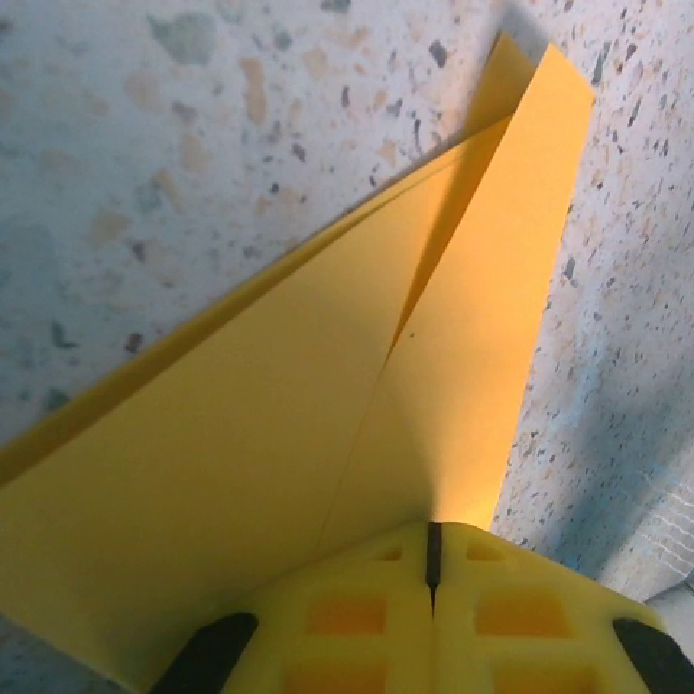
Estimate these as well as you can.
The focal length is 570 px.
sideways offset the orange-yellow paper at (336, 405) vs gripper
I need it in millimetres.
Left by 11 millimetres.
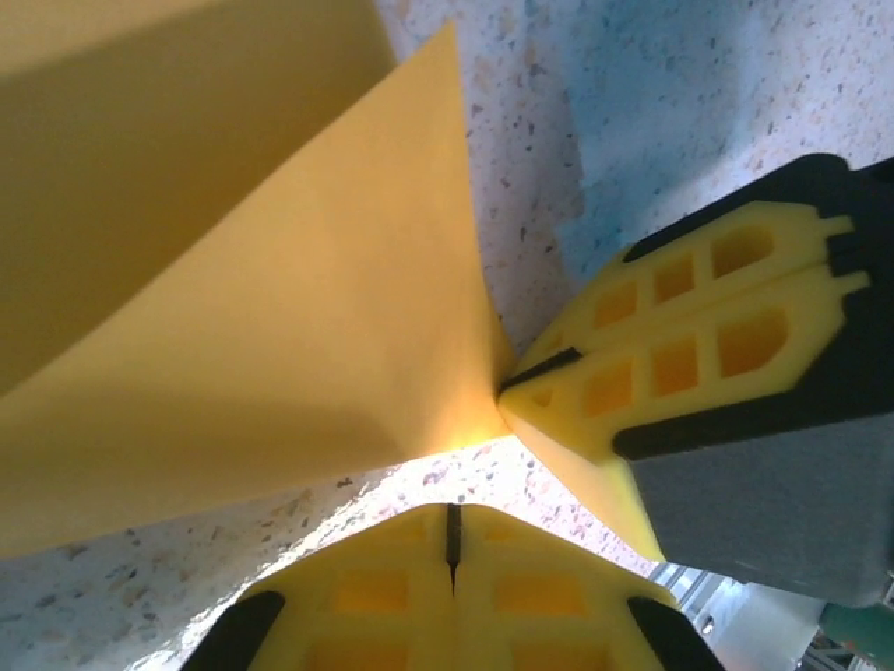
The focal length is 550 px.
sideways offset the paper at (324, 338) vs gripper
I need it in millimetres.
Left by 17 millimetres.
